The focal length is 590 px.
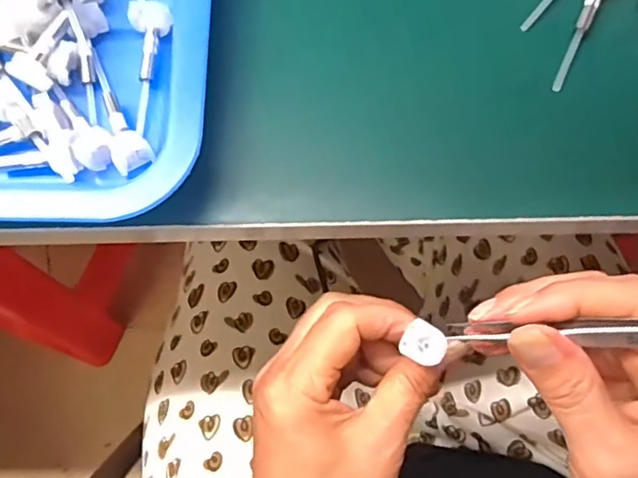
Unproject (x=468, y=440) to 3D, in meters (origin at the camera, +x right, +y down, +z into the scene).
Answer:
(0.108, 0.146, 0.432)

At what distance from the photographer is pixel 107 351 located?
92.0 centimetres

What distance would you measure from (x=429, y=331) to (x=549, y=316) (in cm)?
5.3

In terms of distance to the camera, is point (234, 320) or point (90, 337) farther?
point (90, 337)

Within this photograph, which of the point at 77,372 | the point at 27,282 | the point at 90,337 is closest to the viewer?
the point at 27,282

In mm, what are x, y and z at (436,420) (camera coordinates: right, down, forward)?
(85, 132, 433)

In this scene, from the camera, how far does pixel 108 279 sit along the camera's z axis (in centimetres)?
86.3

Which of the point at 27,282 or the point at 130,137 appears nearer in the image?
the point at 130,137

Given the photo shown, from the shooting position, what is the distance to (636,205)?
307 millimetres

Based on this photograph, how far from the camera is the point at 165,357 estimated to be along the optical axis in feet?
1.560

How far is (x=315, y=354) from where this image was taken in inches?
9.55

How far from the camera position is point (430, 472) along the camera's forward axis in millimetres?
400

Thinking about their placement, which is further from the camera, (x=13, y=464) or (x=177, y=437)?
(x=13, y=464)

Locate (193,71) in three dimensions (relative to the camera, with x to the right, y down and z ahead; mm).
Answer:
(-51, -68, 236)

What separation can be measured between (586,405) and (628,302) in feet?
0.130

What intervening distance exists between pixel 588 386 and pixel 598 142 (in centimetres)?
14.7

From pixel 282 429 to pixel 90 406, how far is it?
87.1cm

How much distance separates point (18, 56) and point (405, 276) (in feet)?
1.528

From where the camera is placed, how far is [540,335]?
0.213m

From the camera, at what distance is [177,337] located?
474 mm

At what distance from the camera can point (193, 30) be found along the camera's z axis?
241mm

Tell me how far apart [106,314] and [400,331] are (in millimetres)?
724

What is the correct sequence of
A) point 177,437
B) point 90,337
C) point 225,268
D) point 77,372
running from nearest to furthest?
1. point 177,437
2. point 225,268
3. point 90,337
4. point 77,372
